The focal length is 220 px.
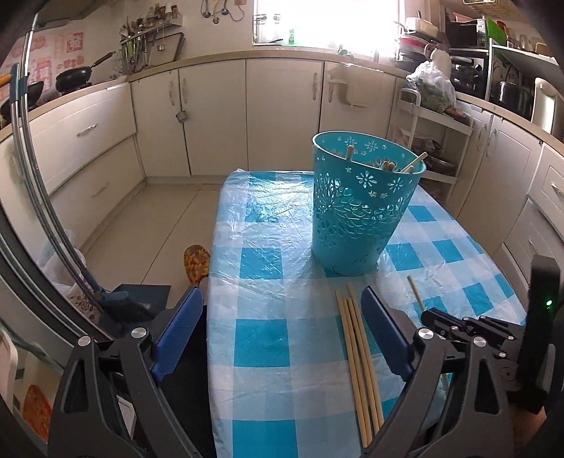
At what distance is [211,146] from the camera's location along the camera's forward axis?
110.3 centimetres

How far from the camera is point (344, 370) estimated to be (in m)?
0.176

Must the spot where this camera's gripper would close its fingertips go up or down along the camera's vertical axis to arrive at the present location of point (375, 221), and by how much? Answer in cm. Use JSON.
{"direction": "up", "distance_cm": 4.3}

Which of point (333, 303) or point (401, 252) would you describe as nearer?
point (333, 303)

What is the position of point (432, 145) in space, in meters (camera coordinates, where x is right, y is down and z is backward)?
(0.767, -0.422, -0.838)

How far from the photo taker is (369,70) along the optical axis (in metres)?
0.664

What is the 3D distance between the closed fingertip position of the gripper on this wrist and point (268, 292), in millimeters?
129

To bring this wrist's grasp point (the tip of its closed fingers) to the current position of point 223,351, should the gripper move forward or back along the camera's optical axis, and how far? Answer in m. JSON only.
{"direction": "forward", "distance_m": 0.059}

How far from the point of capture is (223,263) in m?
0.282

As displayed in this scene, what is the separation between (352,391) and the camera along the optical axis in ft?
0.514

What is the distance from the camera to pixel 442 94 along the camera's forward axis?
0.561 meters

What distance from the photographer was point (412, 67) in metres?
0.918

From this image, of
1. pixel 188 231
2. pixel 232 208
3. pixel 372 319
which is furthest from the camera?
pixel 188 231

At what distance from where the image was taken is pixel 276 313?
0.230m

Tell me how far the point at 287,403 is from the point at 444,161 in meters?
1.063

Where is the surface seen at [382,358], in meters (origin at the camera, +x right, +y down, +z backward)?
(0.109, 0.137, -0.181)

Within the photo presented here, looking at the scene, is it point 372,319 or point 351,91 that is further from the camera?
point 351,91

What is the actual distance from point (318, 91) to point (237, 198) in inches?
31.74

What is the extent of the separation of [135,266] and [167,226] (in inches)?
10.71

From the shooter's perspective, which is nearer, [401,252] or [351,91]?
[401,252]

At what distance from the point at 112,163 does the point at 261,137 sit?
2.813 ft

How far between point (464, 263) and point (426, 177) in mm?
728

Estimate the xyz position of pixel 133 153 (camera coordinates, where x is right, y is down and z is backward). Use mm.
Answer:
(-913, -473, -1065)

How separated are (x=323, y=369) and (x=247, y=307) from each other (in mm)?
109

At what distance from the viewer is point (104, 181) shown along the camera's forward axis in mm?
861

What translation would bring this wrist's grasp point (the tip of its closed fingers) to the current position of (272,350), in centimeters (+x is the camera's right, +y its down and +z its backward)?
(-0.8, 8.8, -6.4)

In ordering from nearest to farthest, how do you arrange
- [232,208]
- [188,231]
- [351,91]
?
[232,208]
[351,91]
[188,231]
